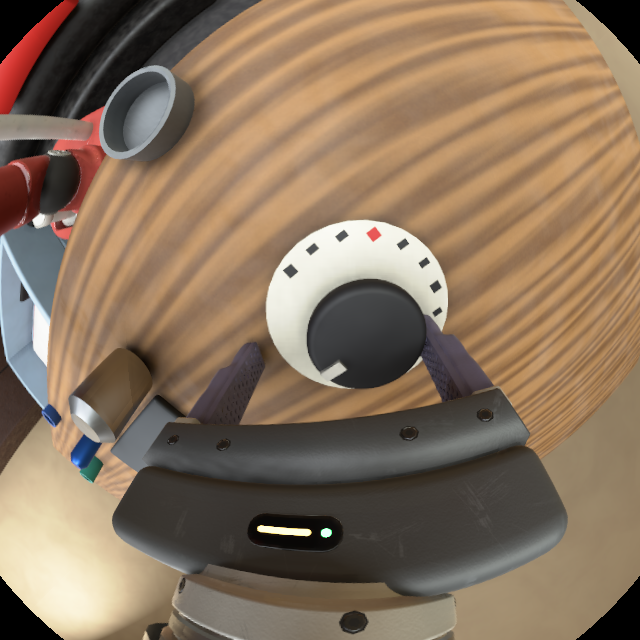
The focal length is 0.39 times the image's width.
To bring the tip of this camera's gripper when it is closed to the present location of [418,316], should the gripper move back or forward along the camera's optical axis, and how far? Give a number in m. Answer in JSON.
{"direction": "back", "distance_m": 0.044}

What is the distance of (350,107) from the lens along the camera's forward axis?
0.307ft

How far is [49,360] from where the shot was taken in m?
0.181

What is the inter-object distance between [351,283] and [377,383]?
0.181 feet

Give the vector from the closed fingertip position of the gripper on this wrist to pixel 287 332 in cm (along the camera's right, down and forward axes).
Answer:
(-2.9, -0.7, -0.5)

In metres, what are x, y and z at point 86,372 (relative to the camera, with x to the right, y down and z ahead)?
(-0.258, 0.058, 0.182)

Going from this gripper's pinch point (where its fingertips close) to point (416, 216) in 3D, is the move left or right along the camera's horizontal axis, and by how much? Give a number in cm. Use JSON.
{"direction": "right", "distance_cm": 4.3}

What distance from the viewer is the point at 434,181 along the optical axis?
110 mm

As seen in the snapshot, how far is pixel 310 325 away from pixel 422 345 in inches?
2.21

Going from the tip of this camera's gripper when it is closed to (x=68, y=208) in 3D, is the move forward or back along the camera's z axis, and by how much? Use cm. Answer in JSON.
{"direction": "forward", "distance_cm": 10.4}

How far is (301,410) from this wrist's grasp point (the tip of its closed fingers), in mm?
70

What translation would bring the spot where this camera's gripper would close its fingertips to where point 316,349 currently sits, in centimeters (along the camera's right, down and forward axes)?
(-1.1, -0.1, -3.6)

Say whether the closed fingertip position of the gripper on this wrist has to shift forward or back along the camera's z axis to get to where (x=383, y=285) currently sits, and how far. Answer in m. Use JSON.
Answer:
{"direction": "back", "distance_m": 0.049}

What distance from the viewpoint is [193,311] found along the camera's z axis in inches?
5.80

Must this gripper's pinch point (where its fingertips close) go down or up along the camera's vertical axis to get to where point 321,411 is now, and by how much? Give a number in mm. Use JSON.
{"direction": "down", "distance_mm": 57}

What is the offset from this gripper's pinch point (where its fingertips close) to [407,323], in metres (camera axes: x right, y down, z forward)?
(0.031, -0.013, -0.043)

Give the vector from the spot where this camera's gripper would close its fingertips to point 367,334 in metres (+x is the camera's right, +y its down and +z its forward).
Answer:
(0.012, -0.008, -0.040)

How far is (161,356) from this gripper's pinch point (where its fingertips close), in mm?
135

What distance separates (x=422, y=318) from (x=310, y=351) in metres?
0.055

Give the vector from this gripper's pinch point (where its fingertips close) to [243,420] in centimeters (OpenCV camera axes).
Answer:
(-7.5, 7.2, 4.2)
